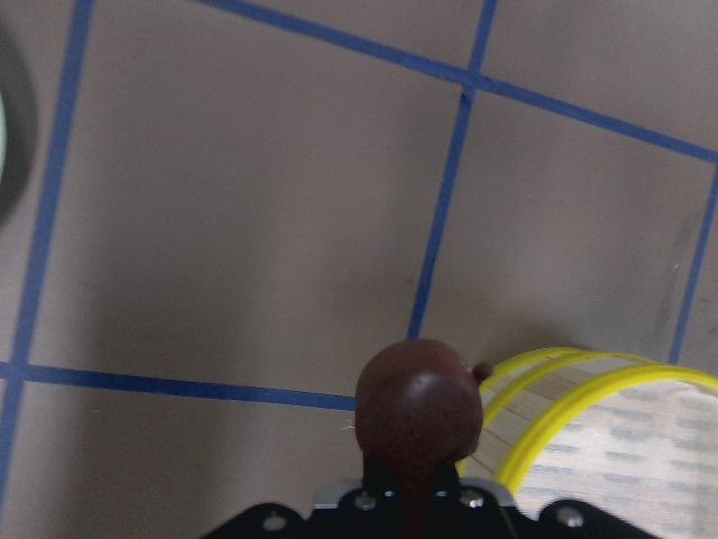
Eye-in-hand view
- which is nearer, pixel (462, 512) or pixel (580, 99)
A. pixel (462, 512) B. pixel (580, 99)
- A
- How far are pixel (136, 204) and pixel (580, 99) from each other?
A. 20.1 cm B. 32.3 cm C. 51.7 cm
- B
- Now find how far pixel (516, 188) is from pixel (479, 325).
A. 6.4 cm B. 17.3 cm C. 10.5 cm
- C
- What's the depth of pixel (516, 188) in this frame?
A. 38.3 cm B. 54.6 cm C. 26.9 cm
- A
- What's the camera depth reading for pixel (516, 67)?
A. 37.2 cm B. 9.1 cm C. 75.2 cm D. 18.5 cm
- A
- Please report the distance between the lens and pixel (136, 204).
A. 11.0 cm B. 31.1 cm C. 18.5 cm
- B
- Is pixel (416, 146) in excess of 90 cm from the lens?
A. Yes B. No
- B
